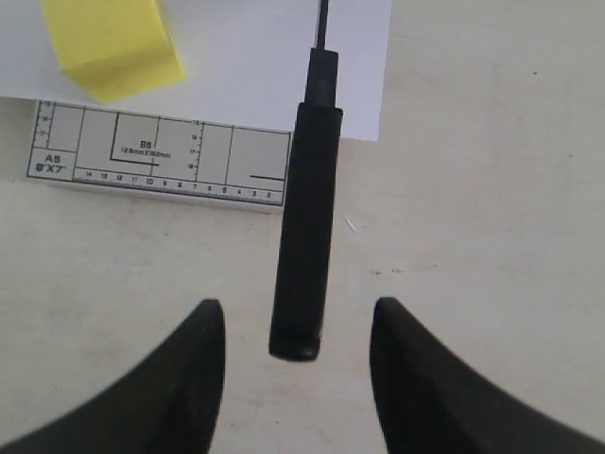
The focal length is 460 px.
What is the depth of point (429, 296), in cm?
34.4
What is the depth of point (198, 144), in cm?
31.7
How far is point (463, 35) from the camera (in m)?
0.37
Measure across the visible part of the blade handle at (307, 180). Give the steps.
Physical span ≈ 2.0 cm
Edge pixels: (286, 178), (334, 183)
Apparent span = √((334 - 286)² + (183 - 178)²) = 48 px
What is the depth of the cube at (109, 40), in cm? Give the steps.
Physical span ≈ 6.2 cm
Edge pixels: (57, 57), (165, 24)
Apparent span = √((165 - 57)² + (57 - 24)²) = 113 px
Distance from the camera = focal length · physical span / apparent span = 460 · 6.2 / 113 = 25.2 cm
